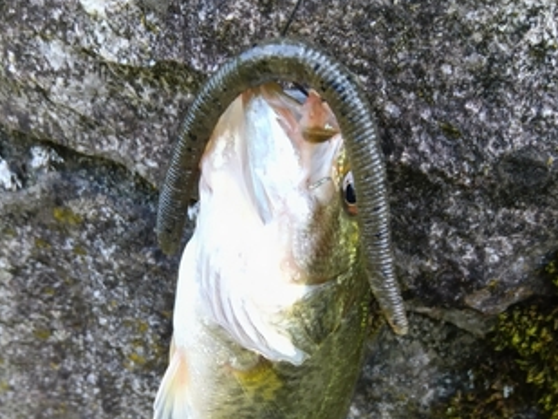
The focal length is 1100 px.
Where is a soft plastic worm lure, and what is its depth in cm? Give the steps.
Position in the image: (353, 136)
Opposite edges: (208, 82), (407, 324)
Apparent span = √((407 - 208)² + (324 - 82)²) = 313 px
True span ≈ 7.5 cm
Depth = focal length · true span / apparent span = 1100 · 7.5 / 313 = 26.4 cm
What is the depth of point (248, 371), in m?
0.329
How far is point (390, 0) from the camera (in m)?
0.290
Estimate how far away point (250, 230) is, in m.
0.290
